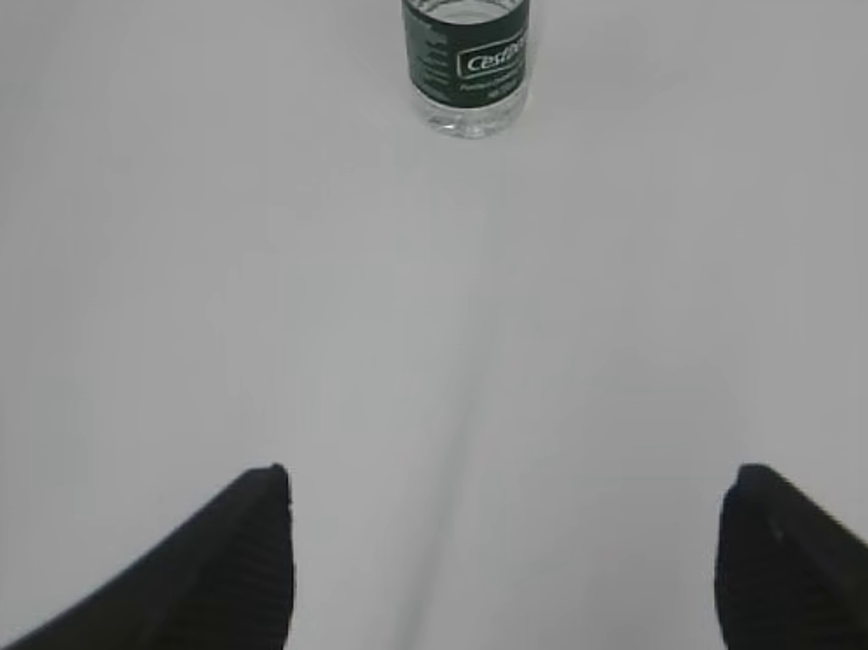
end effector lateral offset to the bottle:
0.011 meters to the left.
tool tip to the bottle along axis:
0.302 meters.
